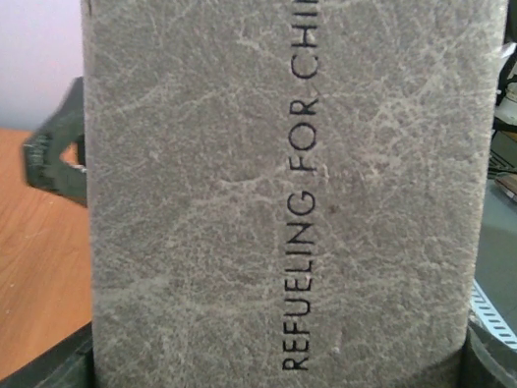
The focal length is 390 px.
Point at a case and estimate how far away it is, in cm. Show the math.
Position in the image: (281, 175)
Edge pixels: (88, 184), (485, 184)
Apparent size = 485 - 88 = 397 px
Real size ≈ 6.3 cm
Depth = focal length × real size / apparent size = 390 × 6.3 / 397 = 6.2 cm
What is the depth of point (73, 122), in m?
0.157
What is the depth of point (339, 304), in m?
0.064
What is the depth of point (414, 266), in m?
0.064
